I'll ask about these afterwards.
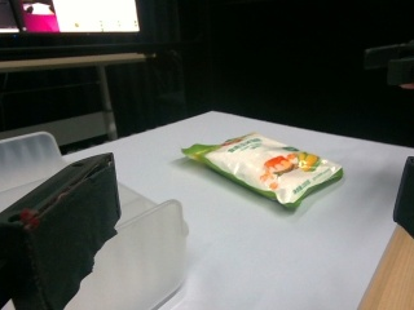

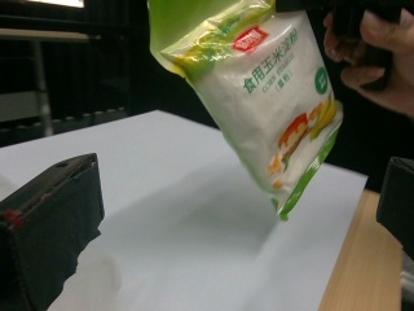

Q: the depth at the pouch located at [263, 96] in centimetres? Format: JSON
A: {"estimate_cm": 21.9}
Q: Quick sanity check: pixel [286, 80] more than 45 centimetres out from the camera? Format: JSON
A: {"estimate": false}
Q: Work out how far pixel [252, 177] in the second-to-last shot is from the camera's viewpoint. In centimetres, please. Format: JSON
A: {"estimate_cm": 36.3}
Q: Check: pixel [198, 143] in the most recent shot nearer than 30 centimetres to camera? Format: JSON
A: {"estimate": false}
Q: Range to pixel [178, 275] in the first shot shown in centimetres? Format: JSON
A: {"estimate_cm": 21.8}
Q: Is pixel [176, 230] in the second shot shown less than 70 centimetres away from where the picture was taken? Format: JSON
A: {"estimate": true}
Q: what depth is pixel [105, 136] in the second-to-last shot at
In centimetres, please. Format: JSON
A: {"estimate_cm": 199.7}
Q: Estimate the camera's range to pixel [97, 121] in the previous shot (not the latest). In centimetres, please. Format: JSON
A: {"estimate_cm": 191.4}
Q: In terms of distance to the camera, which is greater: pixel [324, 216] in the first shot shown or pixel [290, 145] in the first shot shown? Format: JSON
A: {"estimate": "pixel [290, 145] in the first shot shown"}
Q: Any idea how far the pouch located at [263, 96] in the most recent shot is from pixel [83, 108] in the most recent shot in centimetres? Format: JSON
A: {"estimate_cm": 208.6}
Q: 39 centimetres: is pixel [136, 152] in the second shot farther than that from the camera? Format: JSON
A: {"estimate": true}
